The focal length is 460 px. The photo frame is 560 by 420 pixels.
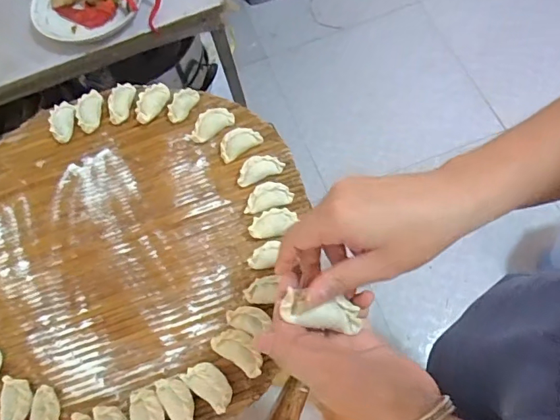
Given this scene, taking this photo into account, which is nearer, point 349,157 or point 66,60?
point 66,60

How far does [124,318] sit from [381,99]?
50.54 inches

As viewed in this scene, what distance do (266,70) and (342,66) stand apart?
10.80 inches

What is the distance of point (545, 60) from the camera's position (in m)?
1.72

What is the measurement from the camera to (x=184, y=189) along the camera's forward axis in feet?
1.90

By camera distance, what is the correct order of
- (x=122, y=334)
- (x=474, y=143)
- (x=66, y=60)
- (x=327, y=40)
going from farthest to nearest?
(x=327, y=40), (x=474, y=143), (x=66, y=60), (x=122, y=334)

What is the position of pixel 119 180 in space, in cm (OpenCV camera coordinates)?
(-20.6, -3.8, 59.4)

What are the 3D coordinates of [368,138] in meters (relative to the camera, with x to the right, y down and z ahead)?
(0.292, -0.235, 1.527)

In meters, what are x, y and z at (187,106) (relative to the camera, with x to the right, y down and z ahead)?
(-0.121, -0.136, 0.606)

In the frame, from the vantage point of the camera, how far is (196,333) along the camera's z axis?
0.50 m

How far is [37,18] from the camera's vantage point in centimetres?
79.1

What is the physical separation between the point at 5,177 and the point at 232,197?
30.9cm

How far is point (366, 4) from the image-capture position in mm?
1778

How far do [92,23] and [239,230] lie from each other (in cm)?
50.2

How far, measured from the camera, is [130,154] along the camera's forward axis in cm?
60.9

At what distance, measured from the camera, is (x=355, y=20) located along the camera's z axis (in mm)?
1757

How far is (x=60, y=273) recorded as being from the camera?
21.67 inches

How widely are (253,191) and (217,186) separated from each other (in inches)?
2.27

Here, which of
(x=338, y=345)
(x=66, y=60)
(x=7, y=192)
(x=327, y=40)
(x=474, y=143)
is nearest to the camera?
(x=338, y=345)

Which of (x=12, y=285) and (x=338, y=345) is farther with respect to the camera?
(x=12, y=285)

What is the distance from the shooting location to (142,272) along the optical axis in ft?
1.77

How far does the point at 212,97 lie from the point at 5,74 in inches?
17.06

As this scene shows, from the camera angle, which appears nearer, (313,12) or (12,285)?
(12,285)
